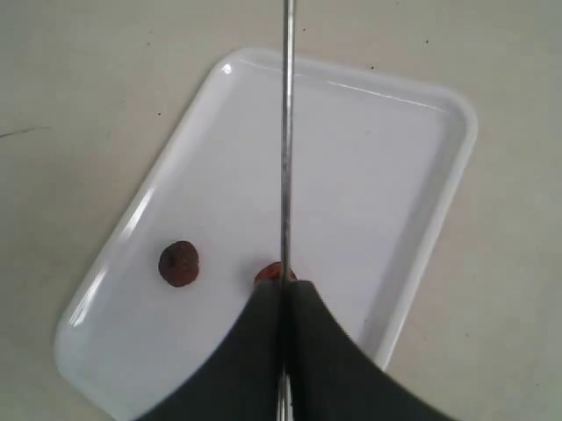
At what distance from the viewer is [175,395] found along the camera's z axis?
0.068 m

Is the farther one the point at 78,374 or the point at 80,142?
the point at 80,142

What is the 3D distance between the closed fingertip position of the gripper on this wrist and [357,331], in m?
0.131

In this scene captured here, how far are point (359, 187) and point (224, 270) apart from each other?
0.100 metres

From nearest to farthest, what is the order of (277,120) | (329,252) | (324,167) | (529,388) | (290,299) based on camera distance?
(290,299)
(529,388)
(329,252)
(324,167)
(277,120)

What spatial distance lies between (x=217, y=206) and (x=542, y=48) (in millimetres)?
230

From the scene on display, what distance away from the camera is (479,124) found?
265mm

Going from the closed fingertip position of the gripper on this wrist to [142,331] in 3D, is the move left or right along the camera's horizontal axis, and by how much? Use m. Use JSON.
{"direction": "left", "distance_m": 0.087}

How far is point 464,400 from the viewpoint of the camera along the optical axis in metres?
0.213

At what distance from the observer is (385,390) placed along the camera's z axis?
6.8cm

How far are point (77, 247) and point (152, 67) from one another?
0.157 metres

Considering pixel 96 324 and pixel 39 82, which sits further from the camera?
pixel 39 82

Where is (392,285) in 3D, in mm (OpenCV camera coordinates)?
(62, 51, 240)

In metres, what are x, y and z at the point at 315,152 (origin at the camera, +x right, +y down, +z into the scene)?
(0.024, -0.028, 0.287)

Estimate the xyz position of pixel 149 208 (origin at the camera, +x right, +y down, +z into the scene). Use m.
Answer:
(-0.091, 0.010, 0.303)

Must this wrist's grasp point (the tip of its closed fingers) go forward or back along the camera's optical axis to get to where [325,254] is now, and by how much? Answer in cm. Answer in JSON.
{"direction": "forward", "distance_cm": 13.9}

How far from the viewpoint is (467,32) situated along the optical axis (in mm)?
293

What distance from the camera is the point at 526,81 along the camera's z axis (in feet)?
0.878

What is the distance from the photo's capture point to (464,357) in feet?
0.722

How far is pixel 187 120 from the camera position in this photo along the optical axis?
31.9 centimetres

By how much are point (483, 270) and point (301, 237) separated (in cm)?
10.2

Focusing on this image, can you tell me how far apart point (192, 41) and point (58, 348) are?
25.0cm

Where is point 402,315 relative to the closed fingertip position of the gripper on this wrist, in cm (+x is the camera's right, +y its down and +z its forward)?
(6.3, 3.0, 10.7)

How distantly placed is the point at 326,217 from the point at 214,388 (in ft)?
0.666

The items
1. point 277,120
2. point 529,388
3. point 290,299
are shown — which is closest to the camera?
point 290,299

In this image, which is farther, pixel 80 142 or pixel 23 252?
pixel 80 142

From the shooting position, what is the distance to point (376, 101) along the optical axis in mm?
289
